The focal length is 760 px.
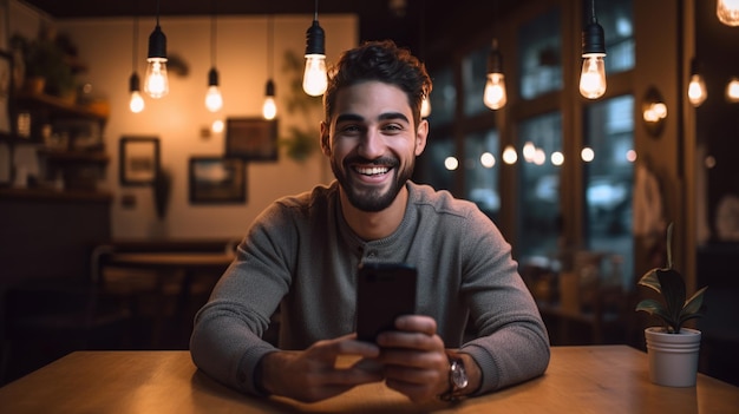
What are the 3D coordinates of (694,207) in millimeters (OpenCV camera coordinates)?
(2310, 0, 5410)

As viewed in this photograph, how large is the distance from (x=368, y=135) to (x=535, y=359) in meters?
0.64

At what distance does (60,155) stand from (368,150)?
700 centimetres

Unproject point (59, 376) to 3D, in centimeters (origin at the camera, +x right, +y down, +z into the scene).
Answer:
(-70, 38, 172)

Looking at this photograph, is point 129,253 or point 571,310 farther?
point 129,253

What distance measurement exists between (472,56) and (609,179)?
3.83 metres

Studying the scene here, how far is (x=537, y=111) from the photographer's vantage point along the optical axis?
812 centimetres

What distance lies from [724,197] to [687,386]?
4.62m

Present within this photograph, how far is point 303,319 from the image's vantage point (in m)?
2.04

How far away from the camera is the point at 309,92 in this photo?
97.0 inches

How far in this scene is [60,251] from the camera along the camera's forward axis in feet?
23.7

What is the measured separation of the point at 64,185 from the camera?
8.23 meters

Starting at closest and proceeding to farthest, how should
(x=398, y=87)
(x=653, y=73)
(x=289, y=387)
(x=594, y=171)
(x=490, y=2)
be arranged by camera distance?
(x=289, y=387) → (x=398, y=87) → (x=653, y=73) → (x=594, y=171) → (x=490, y=2)

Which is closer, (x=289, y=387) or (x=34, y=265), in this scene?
(x=289, y=387)

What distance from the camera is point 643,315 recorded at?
220 inches

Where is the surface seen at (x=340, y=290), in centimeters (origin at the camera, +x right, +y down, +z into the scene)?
(-8, 22, 201)

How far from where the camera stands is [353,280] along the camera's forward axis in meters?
2.02

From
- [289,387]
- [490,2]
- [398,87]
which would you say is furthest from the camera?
[490,2]

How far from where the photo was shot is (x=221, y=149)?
8992mm

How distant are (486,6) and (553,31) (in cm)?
135

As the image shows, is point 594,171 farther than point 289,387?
Yes

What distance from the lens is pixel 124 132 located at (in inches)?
352

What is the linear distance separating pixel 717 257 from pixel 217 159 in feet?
18.5
